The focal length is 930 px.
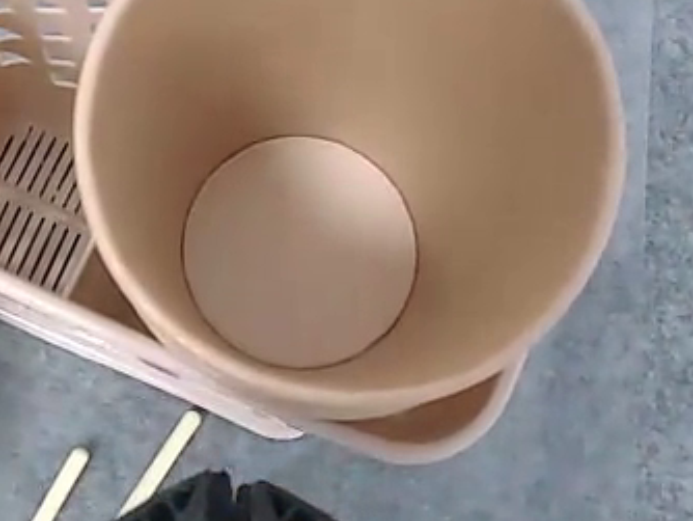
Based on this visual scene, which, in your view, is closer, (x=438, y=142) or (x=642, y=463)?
(x=438, y=142)

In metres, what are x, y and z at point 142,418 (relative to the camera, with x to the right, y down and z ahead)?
(-0.066, 0.051, 0.295)

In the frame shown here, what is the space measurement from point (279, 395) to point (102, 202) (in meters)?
0.035

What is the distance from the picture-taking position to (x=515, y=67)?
0.484ft

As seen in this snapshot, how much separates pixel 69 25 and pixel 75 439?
12.8 centimetres

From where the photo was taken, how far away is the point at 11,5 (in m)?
0.236

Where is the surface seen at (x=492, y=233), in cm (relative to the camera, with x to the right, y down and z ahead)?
(2.5, -0.5, 16.6)

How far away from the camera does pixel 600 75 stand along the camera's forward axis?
0.132 meters

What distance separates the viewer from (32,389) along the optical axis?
0.954ft

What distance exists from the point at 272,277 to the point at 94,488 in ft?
0.432

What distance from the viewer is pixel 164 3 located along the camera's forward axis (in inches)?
5.51

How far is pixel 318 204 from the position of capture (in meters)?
0.202

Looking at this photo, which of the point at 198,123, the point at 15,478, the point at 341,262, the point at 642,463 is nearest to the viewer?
the point at 198,123

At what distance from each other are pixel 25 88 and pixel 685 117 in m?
0.230

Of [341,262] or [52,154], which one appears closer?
[341,262]

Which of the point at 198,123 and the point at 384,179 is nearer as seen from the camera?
the point at 198,123

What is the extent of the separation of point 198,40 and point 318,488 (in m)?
0.184

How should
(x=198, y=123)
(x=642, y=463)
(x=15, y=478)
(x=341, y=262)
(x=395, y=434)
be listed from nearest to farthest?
(x=395, y=434)
(x=198, y=123)
(x=341, y=262)
(x=15, y=478)
(x=642, y=463)

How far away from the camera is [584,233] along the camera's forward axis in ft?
0.426

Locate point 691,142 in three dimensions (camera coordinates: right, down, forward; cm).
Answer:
(12.5, -4.2, 35.2)

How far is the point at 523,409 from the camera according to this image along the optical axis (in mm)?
320

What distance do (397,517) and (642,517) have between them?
0.285 feet

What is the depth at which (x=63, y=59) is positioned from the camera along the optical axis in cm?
25.7
